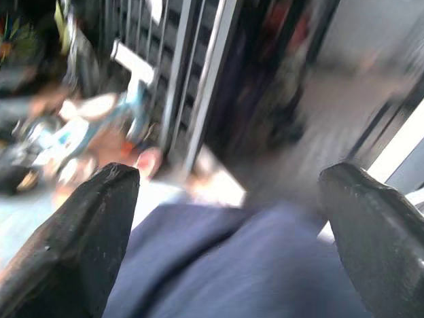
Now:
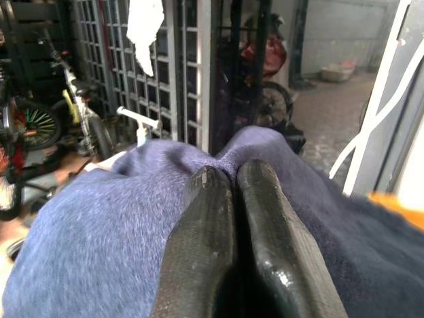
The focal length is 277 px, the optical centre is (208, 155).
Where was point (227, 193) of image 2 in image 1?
on the gripper
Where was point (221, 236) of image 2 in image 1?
on the gripper
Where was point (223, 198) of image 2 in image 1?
on the gripper
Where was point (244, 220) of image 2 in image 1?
on the gripper
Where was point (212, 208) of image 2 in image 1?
on the gripper
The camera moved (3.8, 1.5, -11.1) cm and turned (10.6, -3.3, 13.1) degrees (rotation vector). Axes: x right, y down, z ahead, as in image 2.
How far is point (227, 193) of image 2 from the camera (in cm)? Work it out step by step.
In image 1: it moves with the camera, so can't triangulate
Estimated depth ≈ 7.3 cm
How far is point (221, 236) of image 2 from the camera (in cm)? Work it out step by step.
In image 1: it moves with the camera, so can't triangulate
Estimated depth ≈ 6.0 cm
